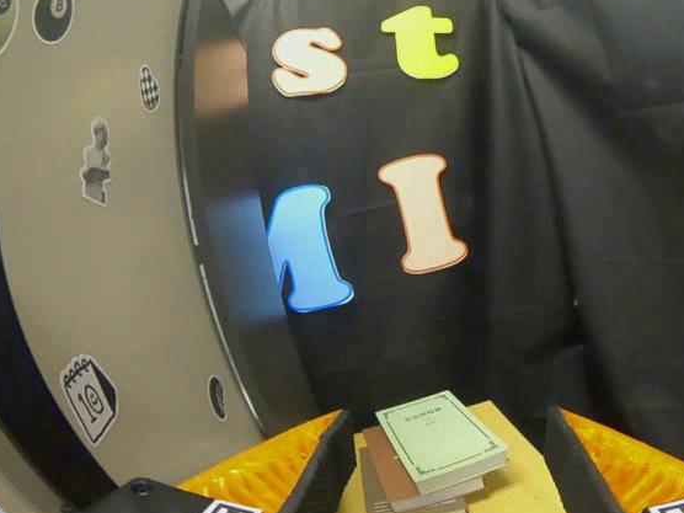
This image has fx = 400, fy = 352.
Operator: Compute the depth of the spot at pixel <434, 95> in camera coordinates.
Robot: about 94.2 cm
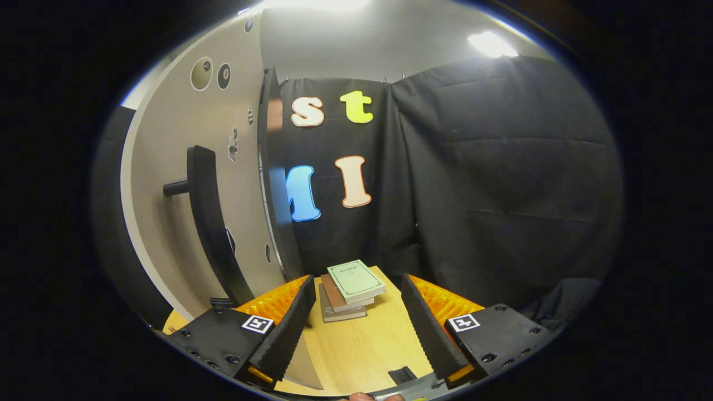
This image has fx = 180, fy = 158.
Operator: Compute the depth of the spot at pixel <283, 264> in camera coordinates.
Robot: about 40.3 cm
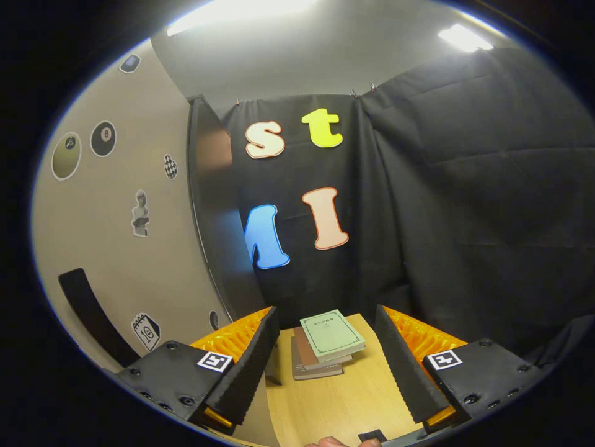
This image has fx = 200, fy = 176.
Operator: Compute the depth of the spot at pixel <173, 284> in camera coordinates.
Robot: about 24.0 cm
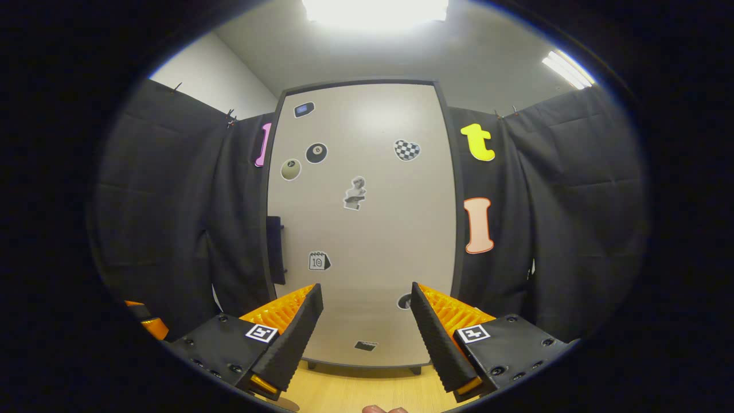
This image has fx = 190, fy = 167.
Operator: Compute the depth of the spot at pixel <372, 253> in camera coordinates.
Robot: about 30.9 cm
